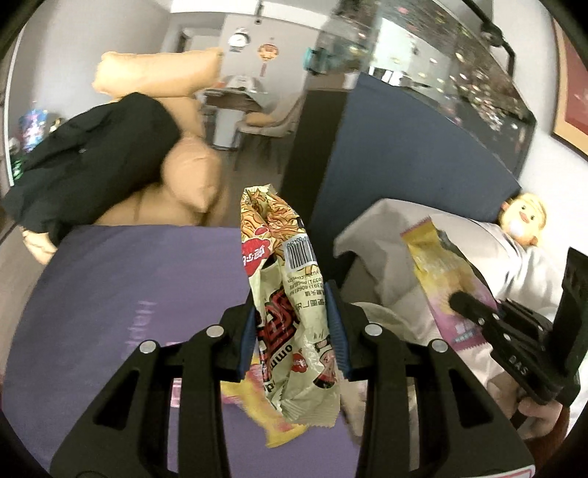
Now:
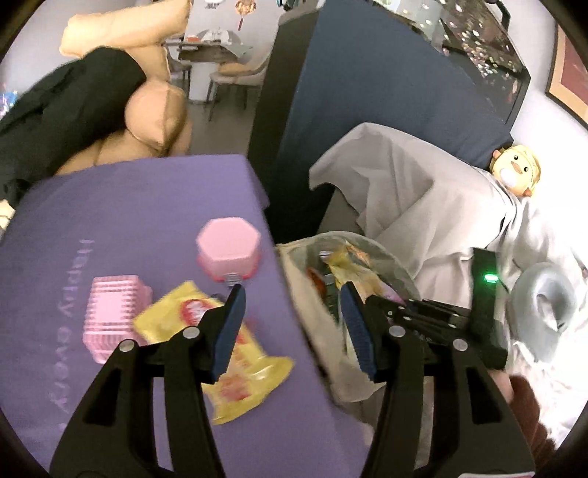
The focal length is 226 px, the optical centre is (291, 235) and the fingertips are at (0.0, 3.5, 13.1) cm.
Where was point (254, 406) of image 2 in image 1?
[297, 435]
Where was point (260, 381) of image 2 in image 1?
[299, 412]
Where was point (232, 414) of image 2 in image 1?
[280, 440]
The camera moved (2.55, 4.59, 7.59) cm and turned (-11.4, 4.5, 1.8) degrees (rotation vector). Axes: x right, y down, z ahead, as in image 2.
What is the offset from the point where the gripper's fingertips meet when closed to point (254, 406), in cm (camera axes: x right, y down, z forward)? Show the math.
Match in image 1: (297, 435)
Lens distortion: too large to triangulate
Depth by eye ≈ 12.8 cm
Right of the camera ≈ -2.7 cm
Down from the camera ≈ 12.4 cm
From the fingertips = (right, down, depth) − fingertips = (-2.7, 12.4, 12.8) − (0.0, 3.5, 13.1) = (-2.7, 8.9, -0.3) cm
If I closed now, would that point be between the fingertips? no
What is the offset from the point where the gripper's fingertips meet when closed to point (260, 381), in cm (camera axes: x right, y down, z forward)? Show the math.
Match in image 1: (299, 412)
Lens distortion: too large to triangulate
Depth by eye ≈ 13.9 cm
Right of the camera ≈ -2.3 cm
Down from the camera ≈ 10.7 cm
From the fingertips = (right, down, depth) − fingertips = (-2.3, 10.7, 13.9) − (0.0, 3.5, 13.1) = (-2.3, 7.2, 0.8) cm
If I closed now, would that point be between the fingertips? no
